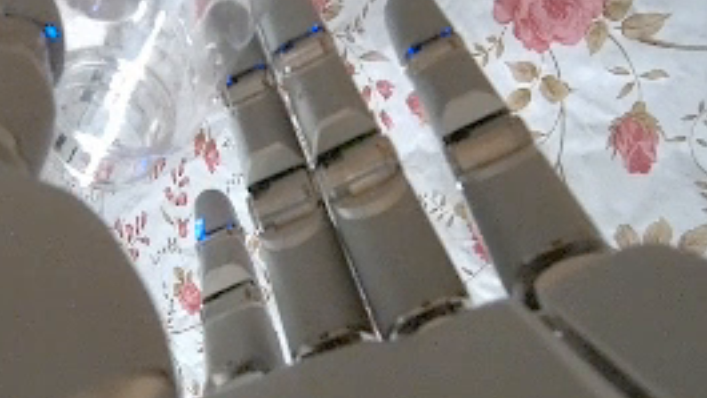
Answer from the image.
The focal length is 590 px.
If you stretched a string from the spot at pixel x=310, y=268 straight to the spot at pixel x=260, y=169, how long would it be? 1.0 in
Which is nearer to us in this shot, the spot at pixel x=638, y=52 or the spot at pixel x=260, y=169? the spot at pixel x=260, y=169
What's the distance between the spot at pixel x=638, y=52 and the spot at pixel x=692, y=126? 2.4 in
